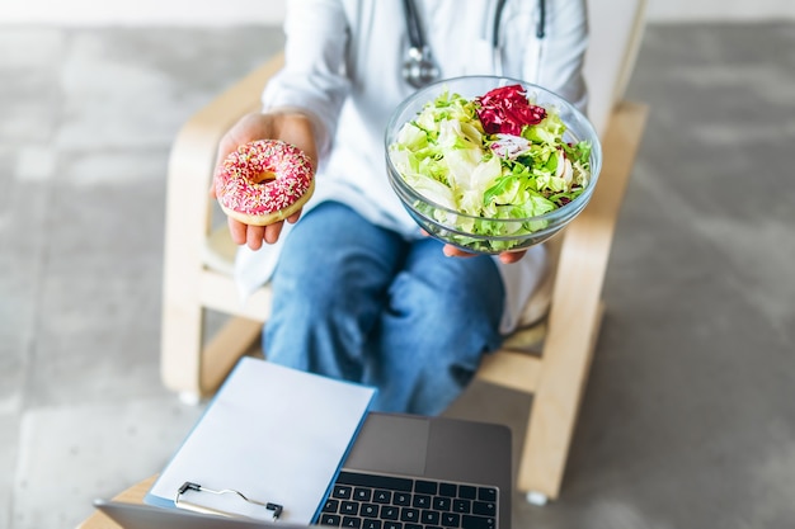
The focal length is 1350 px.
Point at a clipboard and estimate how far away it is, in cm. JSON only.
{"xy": [266, 445], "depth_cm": 144.9}
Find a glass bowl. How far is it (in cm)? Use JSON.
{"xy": [484, 226], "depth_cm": 143.1}
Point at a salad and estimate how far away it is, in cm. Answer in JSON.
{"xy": [490, 165], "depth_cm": 143.7}
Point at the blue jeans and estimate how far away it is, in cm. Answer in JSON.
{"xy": [382, 311], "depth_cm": 187.5}
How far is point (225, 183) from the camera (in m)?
1.533
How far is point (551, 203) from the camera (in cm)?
143.3
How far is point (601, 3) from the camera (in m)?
1.987
